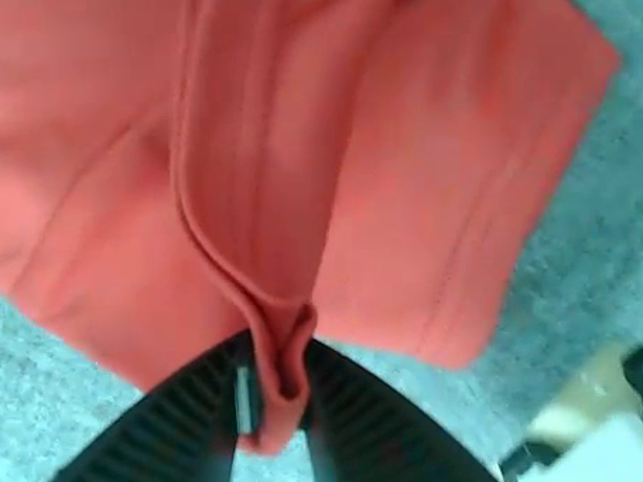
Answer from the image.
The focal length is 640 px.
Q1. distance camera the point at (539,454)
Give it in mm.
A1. Approx. 217 millimeters.

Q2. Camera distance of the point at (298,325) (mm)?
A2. Approx. 132 millimeters.

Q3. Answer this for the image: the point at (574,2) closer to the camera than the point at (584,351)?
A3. Yes.

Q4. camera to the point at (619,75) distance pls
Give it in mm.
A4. Approx. 168 millimeters.

